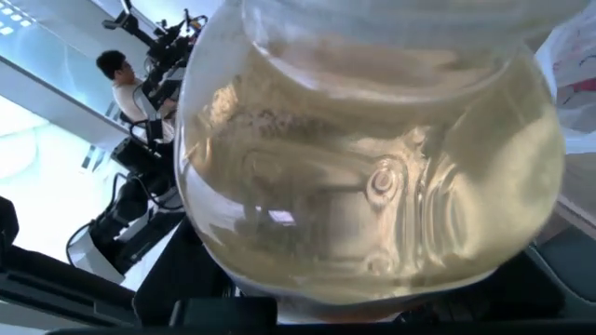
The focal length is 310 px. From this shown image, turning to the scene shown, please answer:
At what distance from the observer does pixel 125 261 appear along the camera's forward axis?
68.6 cm

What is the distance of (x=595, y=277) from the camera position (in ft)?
2.848

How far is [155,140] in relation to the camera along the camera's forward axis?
624 mm

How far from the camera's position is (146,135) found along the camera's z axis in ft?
2.030

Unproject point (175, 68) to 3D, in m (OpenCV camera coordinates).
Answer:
(-0.661, -0.530, 1.672)

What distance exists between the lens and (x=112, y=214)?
0.641 m

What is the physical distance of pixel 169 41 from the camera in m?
1.831

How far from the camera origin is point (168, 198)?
643 millimetres

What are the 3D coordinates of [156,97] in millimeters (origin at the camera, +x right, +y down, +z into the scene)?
(-746, -363, 1633)

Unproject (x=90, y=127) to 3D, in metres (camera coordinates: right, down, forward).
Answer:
(-1.879, -0.338, 2.781)

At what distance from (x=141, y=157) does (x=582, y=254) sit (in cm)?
124.2

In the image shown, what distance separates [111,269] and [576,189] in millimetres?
875

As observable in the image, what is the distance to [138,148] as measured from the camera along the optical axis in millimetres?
611

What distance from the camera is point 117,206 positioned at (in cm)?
63.1
